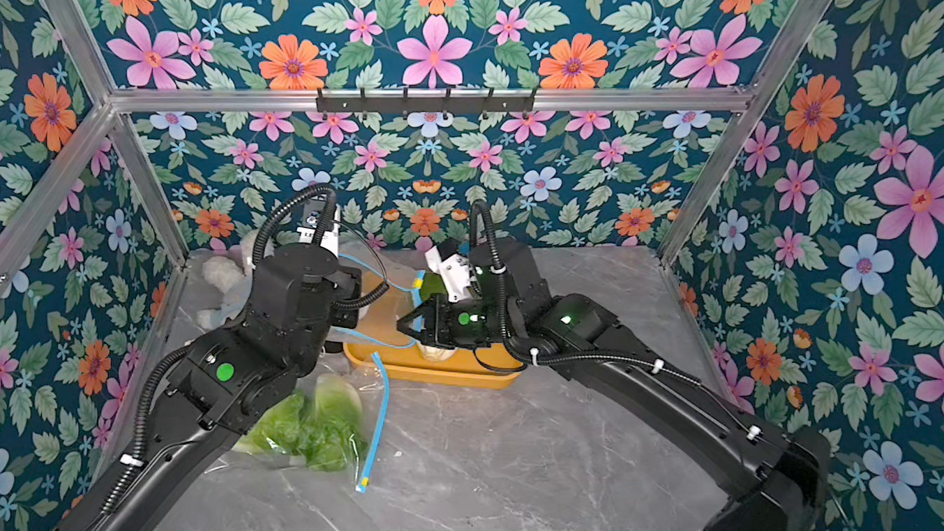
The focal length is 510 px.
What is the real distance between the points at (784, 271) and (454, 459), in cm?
67.5
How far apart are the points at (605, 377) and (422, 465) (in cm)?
48.7
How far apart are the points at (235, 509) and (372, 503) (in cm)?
23.2
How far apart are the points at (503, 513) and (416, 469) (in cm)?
16.2
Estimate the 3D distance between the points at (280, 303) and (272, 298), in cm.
1.2
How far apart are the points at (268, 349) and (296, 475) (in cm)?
50.9
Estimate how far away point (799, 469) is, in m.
0.464
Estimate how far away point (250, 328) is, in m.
0.468
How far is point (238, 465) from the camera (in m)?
0.870
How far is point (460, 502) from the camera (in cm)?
86.9
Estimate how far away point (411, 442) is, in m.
0.931
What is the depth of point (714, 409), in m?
0.462
